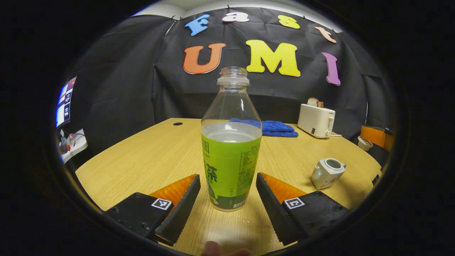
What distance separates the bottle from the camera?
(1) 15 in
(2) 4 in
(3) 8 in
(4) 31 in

(2)

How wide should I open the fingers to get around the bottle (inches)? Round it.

2 in.

